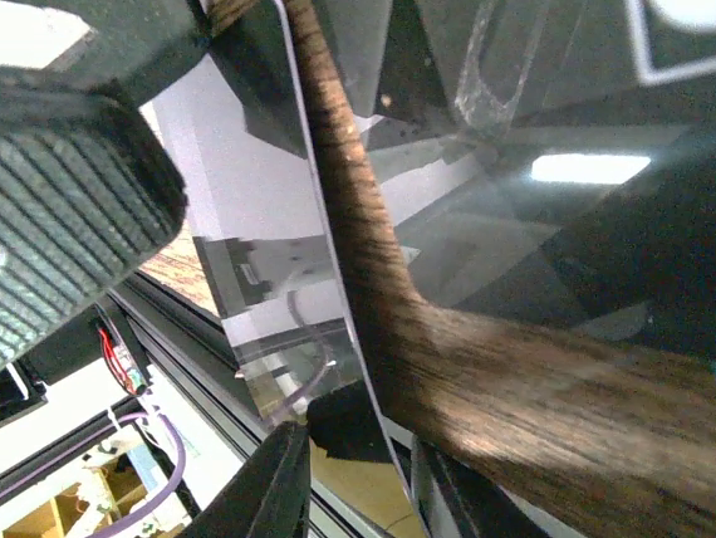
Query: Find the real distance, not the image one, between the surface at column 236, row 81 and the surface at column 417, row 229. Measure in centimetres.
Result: They're about 3.3 cm apart.
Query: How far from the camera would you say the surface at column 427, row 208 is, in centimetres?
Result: I'd say 5.2 cm.
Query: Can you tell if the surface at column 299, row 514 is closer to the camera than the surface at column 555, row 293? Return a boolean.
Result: false
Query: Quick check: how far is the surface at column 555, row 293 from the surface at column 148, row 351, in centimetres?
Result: Approximately 32.3 cm.
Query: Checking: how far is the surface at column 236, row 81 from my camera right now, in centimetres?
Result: About 6.6 cm.
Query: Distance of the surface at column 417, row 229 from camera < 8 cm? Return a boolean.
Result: true
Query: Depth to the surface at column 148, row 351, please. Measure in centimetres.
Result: 32.2 cm.
